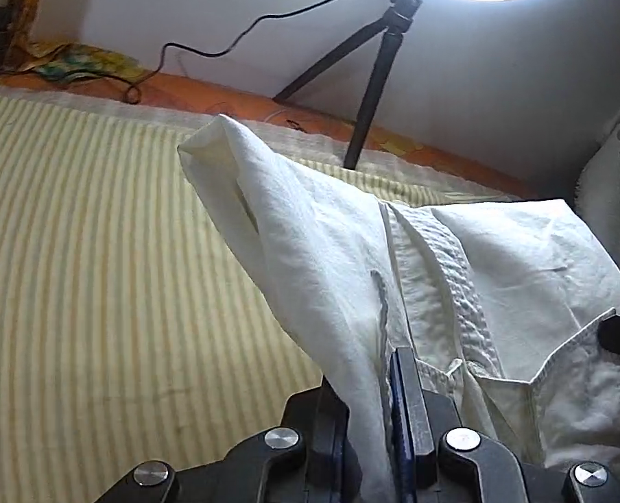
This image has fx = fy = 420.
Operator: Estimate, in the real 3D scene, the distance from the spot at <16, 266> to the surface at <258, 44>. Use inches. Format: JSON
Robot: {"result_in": 13.7}
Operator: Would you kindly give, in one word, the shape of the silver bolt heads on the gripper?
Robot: Round
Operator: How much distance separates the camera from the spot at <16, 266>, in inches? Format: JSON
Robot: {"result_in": 8.1}
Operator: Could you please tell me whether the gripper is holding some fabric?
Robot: Yes, it is.
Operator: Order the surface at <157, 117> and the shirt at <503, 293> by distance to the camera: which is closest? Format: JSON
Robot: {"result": "shirt at <503, 293>"}
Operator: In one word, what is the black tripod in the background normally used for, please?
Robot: Support
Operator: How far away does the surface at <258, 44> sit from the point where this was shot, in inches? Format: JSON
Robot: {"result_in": 16.9}
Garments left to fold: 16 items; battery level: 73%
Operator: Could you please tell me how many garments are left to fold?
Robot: 16 items
